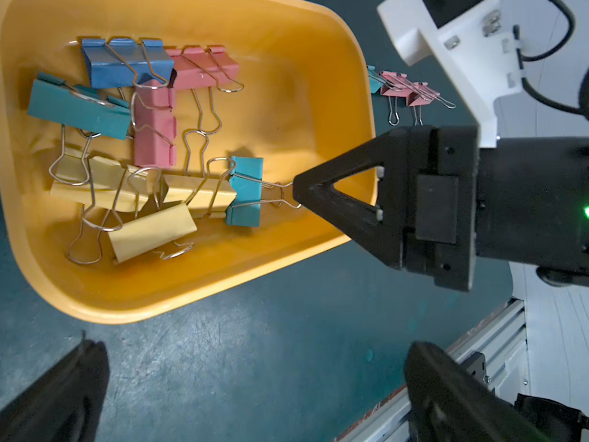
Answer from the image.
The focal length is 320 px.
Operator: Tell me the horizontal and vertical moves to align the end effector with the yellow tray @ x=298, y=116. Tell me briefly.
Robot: About 0.037m to the right and 0.005m up.
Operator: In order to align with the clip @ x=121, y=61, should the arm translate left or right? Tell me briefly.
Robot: Left, no doubt.
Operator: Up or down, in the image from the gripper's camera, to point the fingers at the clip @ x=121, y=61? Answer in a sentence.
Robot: Go up to aim at the clip @ x=121, y=61.
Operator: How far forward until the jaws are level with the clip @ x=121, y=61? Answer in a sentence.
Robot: The clip @ x=121, y=61 is 0.139m ahead.
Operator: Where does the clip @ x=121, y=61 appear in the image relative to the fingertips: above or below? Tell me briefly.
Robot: The clip @ x=121, y=61 appears above the fingertips in the image.
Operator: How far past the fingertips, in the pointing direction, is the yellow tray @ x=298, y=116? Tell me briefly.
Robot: 0.222m ahead.
